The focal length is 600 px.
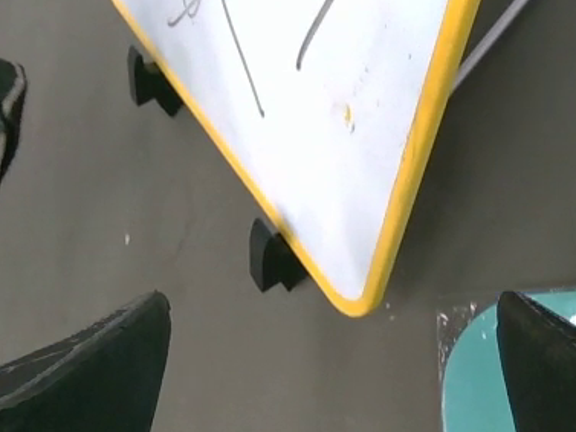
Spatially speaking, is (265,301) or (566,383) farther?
(265,301)

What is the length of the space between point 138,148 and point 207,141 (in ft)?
0.201

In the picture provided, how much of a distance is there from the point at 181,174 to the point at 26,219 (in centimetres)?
15.8

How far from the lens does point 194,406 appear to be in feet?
0.952

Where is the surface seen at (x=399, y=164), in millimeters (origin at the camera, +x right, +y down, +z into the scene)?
(32, -15, 169)

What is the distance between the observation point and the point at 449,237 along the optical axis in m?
0.227

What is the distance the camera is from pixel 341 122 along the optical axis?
0.191 m

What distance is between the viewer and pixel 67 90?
44.9 centimetres

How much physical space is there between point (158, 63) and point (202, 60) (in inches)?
2.62

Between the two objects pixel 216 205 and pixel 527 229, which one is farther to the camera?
pixel 216 205

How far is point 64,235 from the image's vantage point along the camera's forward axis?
1.314 ft

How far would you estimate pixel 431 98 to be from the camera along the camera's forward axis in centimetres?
15.0

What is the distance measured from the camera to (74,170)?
0.414 meters

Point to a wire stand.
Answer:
(509,5)

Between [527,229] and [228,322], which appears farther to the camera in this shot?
[228,322]

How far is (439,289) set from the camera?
22.5 cm

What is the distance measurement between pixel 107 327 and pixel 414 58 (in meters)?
0.098

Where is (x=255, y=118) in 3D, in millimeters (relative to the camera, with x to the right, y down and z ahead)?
(-13, -40, 248)
